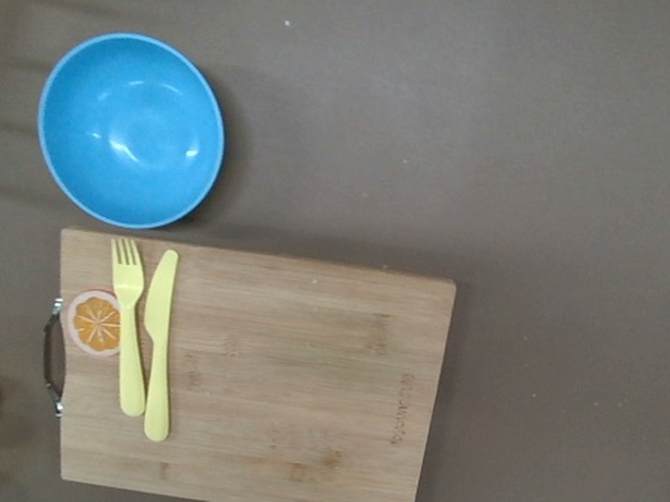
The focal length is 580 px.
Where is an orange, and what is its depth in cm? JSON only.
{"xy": [93, 321], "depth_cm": 49.0}
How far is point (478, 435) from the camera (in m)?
0.52
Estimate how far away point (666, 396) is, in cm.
50.6
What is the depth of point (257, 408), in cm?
50.9
